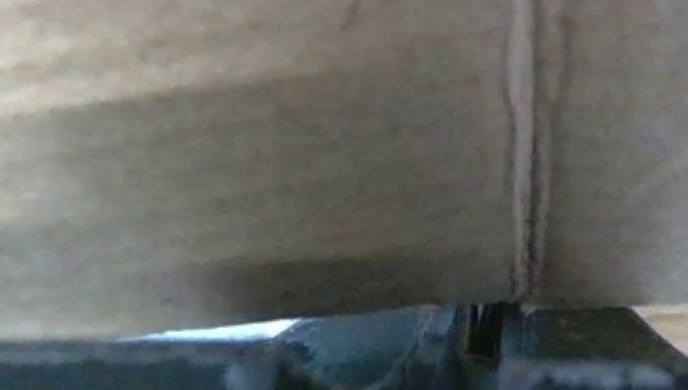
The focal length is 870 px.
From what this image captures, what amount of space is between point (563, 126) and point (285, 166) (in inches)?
0.80

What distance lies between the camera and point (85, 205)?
7.1 centimetres

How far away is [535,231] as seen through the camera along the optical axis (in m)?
0.074

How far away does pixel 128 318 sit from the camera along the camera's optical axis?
0.289 ft

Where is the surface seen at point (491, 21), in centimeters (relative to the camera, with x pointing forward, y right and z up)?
(5.1, 0.9, 1.0)

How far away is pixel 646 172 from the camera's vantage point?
0.213ft

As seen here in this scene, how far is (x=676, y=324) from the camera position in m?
0.172

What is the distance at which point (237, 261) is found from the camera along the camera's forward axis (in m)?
0.079

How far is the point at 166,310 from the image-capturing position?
0.285 feet

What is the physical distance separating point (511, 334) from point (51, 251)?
40 millimetres

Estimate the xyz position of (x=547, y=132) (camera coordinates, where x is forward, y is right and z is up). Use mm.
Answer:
(61, 14, 4)

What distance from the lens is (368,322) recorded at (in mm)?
88

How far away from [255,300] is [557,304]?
29 mm

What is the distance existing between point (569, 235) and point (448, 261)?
0.45 inches

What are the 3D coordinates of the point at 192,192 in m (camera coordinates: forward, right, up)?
(0.069, -0.011, 0.000)

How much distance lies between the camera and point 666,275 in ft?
0.260
